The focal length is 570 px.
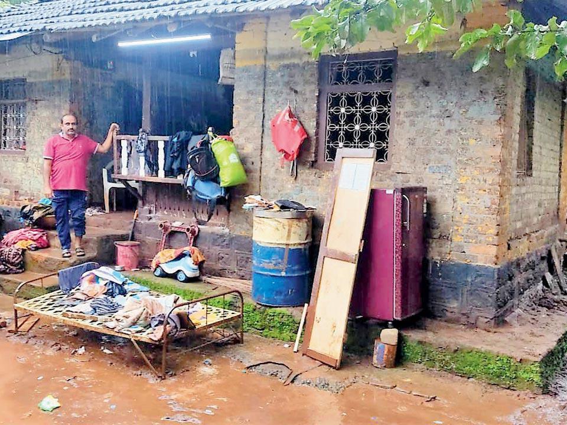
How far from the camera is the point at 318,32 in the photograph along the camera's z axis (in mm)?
4339

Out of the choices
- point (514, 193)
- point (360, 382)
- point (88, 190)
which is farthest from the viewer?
point (88, 190)

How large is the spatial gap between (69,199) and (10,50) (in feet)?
13.0

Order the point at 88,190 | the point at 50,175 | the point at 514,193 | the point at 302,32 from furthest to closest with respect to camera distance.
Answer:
the point at 88,190 → the point at 50,175 → the point at 514,193 → the point at 302,32

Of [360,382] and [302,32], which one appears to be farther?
[360,382]

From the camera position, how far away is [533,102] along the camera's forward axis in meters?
7.27

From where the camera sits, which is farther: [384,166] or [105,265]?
[105,265]

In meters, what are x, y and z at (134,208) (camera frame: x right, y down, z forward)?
(-2.80, -0.08, 10.71)

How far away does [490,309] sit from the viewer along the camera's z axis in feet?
20.4

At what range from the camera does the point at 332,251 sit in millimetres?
6130

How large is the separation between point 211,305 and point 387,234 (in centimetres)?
252

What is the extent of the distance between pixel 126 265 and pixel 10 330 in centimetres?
208

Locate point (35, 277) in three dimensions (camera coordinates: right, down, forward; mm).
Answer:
(-3593, 944, 8198)

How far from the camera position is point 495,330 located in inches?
245

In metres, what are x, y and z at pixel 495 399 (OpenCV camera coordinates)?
(1.93, 1.71, 5.31)

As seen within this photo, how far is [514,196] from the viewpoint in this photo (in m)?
6.71

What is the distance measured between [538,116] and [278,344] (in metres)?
4.43

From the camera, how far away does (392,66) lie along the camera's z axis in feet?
22.1

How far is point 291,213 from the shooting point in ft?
21.9

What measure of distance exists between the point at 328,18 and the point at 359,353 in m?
3.67

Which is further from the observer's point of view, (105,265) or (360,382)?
(105,265)

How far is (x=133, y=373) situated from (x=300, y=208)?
2.67m

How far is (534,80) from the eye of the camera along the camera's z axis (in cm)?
714
